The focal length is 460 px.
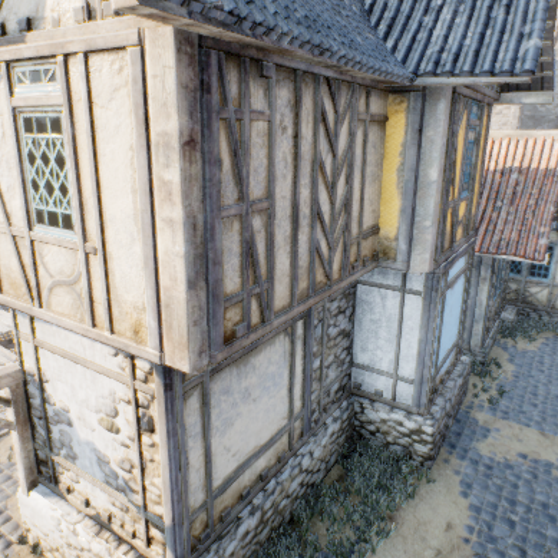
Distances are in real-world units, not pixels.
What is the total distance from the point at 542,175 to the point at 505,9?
6.80 meters

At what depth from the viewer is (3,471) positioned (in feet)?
29.2

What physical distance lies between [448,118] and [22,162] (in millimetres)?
5976

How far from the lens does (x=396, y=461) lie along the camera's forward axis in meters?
9.18

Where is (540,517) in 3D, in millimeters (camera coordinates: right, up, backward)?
(4462, -4050, -7857)

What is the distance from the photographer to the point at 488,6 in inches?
256

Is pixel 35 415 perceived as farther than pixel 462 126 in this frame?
No

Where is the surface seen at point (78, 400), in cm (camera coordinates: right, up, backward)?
(-260, -157, -610)

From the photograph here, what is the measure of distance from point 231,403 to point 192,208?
3.04m

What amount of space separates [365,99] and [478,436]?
7538 millimetres

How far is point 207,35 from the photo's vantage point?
11.5ft

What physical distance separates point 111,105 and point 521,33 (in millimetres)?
5466

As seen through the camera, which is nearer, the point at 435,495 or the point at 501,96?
the point at 435,495

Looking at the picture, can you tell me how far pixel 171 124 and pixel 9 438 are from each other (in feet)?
29.4

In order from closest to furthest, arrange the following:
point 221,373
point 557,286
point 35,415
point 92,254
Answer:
point 92,254, point 221,373, point 35,415, point 557,286

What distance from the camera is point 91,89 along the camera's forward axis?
4.19 m

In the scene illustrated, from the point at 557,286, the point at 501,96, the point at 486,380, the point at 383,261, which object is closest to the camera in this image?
the point at 383,261

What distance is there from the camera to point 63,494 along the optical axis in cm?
688

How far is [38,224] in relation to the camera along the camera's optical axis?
5.24 meters

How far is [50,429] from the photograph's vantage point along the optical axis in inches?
264

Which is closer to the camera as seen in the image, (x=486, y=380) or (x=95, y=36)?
(x=95, y=36)

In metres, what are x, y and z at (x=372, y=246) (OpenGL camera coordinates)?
(1.58, 0.57, -7.71)

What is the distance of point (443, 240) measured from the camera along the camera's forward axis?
801 cm
